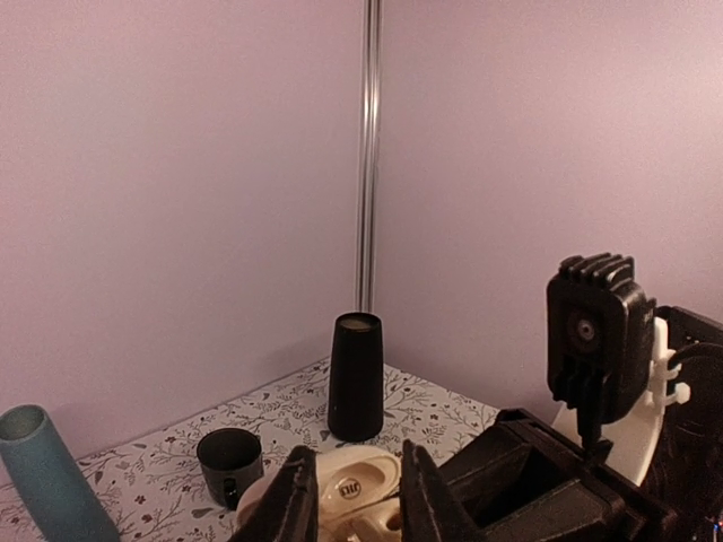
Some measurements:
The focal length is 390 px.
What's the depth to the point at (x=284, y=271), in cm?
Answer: 75.9
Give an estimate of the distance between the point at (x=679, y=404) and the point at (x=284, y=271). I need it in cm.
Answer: 69.8
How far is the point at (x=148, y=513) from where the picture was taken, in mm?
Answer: 409
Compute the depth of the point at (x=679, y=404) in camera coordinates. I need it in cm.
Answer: 13.1
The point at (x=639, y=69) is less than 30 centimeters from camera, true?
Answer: nope
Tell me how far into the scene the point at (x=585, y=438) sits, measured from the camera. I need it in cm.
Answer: 12.2
